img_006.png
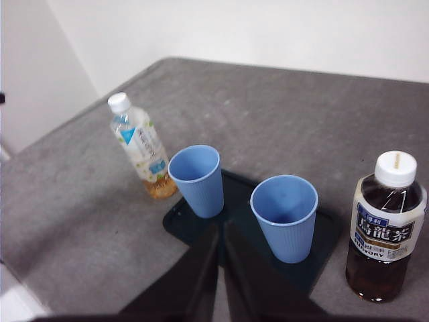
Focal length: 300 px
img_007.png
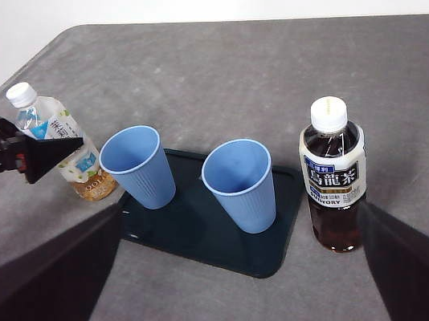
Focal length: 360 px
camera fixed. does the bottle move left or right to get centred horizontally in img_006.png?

Left.

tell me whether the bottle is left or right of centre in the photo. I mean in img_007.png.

Right.

